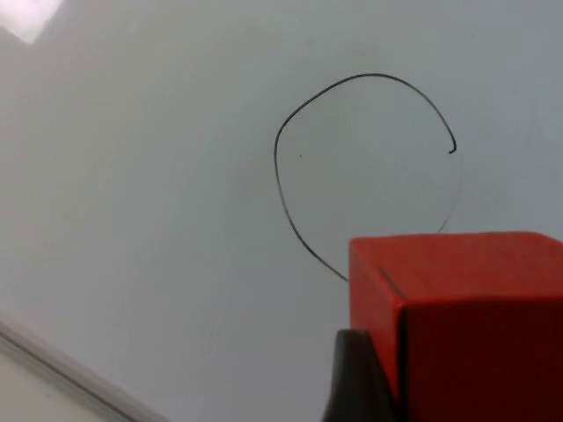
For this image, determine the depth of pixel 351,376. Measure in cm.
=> around 9.2 cm
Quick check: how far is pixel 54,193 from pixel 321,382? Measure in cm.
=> around 18.7 cm
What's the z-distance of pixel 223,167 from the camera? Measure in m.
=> around 0.312 m
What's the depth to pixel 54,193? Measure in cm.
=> around 31.4 cm
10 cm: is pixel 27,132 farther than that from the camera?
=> yes
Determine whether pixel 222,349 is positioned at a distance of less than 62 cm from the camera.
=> yes
